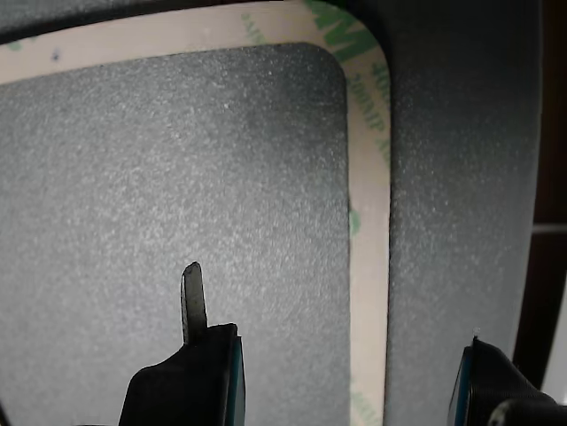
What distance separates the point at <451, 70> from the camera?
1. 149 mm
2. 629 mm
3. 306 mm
1.
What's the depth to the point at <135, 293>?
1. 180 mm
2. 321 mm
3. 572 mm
1.
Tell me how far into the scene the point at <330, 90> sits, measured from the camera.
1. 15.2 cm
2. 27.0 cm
1.
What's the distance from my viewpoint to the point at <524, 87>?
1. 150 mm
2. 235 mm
1.
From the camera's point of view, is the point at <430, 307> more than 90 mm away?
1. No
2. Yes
2.
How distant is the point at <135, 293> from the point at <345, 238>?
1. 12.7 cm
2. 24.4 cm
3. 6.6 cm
3.
